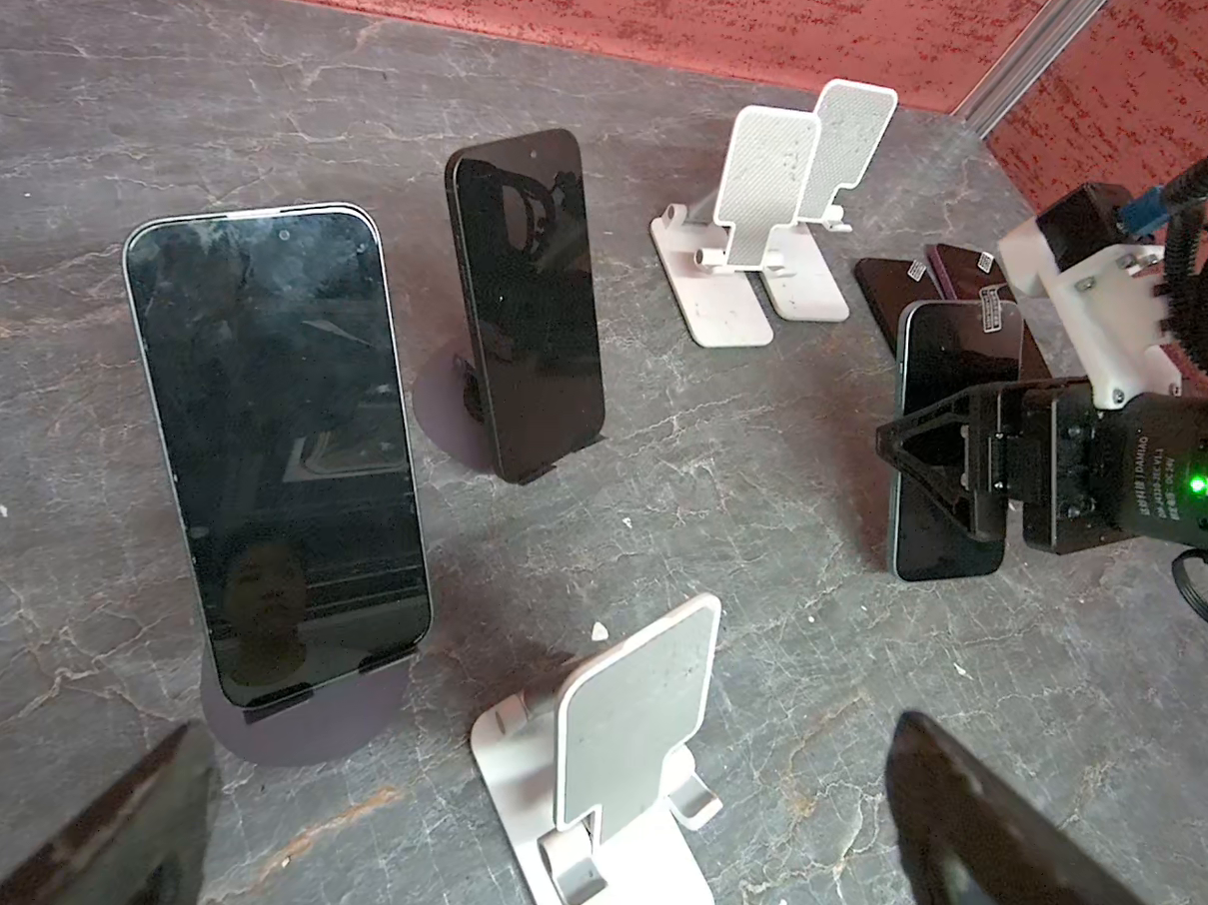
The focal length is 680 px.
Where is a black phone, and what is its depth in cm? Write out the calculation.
Position in the image: (276, 451)
Opposite edges: (244, 211), (329, 681)
Size in the image = sqrt((329 - 244)^2 + (681 - 211)^2) = 478 px
Actual size: about 14.5 cm
Distance = focal length * actual size / size in the image = 680 * 14.5 / 478 = 20.6 cm
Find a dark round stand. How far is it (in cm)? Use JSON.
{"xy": [306, 730], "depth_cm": 27.2}
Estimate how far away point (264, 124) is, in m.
0.45
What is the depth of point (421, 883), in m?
0.26
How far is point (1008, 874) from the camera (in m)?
0.07
